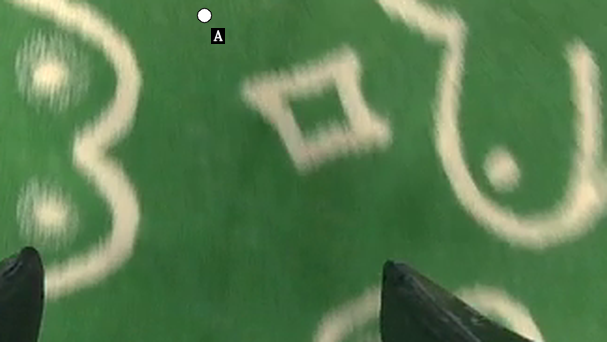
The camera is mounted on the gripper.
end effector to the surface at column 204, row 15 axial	0.098m
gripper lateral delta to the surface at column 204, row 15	left 0.006m
